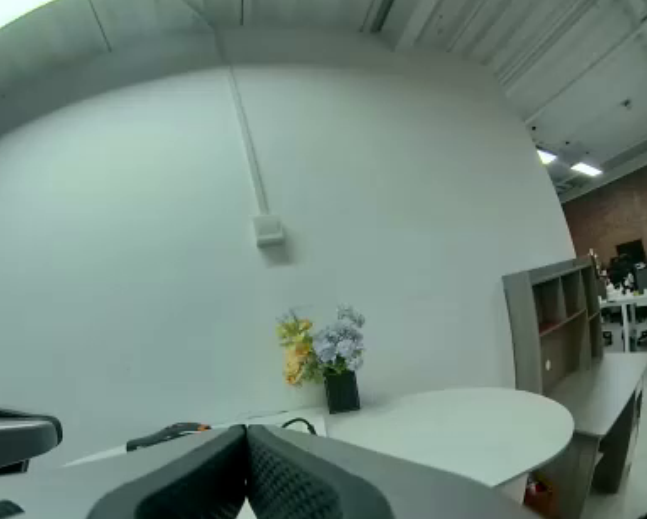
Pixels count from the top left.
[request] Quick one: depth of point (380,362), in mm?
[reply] 873
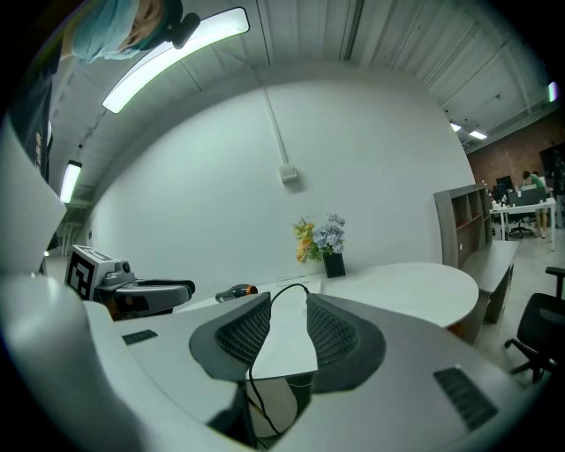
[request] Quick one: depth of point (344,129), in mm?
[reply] 741
